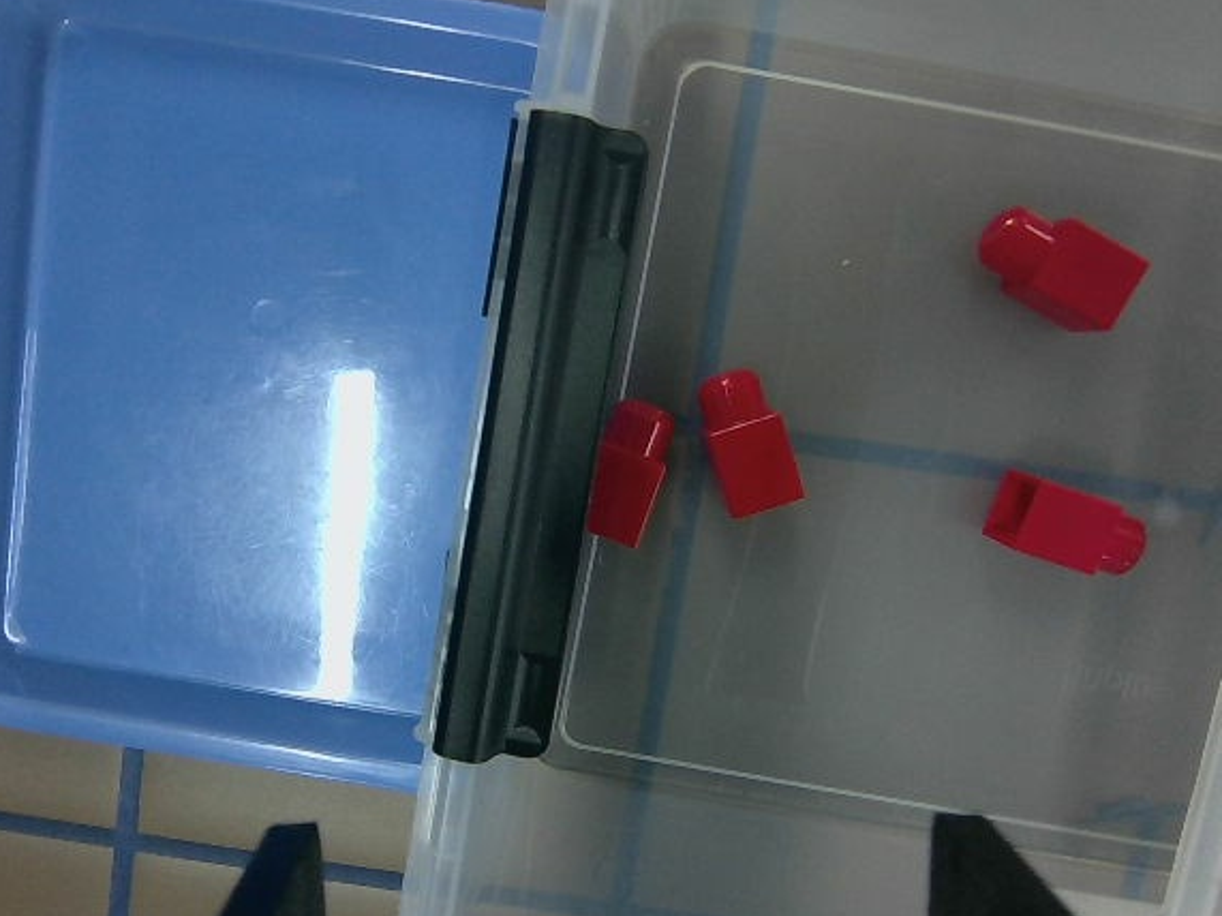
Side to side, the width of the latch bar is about 3.3 centimeters.
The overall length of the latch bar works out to 18.2 centimeters.
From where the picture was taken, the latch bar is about 27.3 centimeters away.
